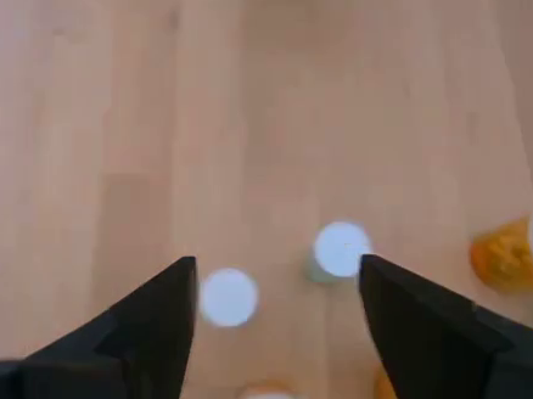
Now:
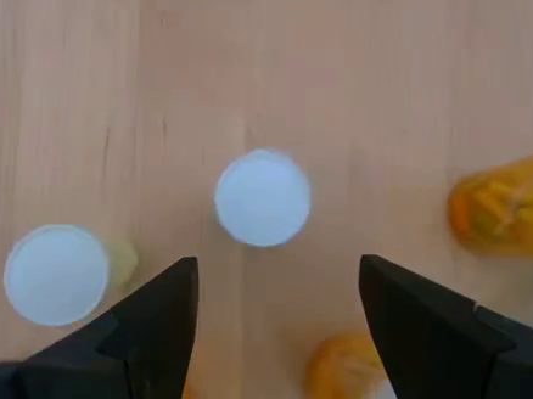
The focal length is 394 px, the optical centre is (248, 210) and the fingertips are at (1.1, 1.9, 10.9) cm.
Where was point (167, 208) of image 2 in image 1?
[274, 266]
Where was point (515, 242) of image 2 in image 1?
[519, 276]
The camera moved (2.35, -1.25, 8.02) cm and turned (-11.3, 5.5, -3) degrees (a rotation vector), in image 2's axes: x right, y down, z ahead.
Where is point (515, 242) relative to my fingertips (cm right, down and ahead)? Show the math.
Same point in image 1: (519, 276)
Lens distortion: small
Corrected for the turn = (519, 276) rotated by (11.3, -5.5, 3) degrees = (461, 208)
Shift in x = 461 - 515 = -54 px
Pixels from centre = 461 - 248 = 213 px
Depth = (focal length × move right - pixels from centre × move ahead) / shift = (394 × 2.35 - 213 × 8.02) / (-54) = (925.9 - 1708.26) / (-54) = -782.36 / (-54) = 14.5 cm
Right of the camera = (x - centre x) × depth / focal length = (515 - 248) × 14.5 / 394 = 9.8 cm
Down from the camera = (y - centre y) × depth / focal length = (242 - 210) × 14.5 / 394 = 1.2 cm
Offset = (right, down, depth) - fingertips = (9.8, 1.2, 14.5) - (1.1, 1.9, 10.9) = (8.7, -0.7, 3.6) cm
Between the fingers? no
